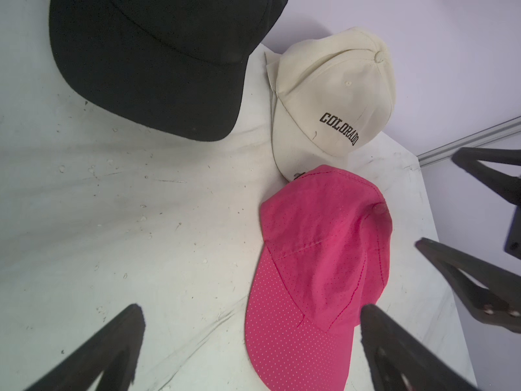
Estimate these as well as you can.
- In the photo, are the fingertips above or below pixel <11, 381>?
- Above.
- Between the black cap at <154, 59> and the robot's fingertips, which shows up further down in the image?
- The robot's fingertips.
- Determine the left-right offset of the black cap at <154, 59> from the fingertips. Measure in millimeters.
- 91 mm left.
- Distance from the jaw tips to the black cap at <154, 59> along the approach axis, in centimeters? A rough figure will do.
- Around 17 cm.
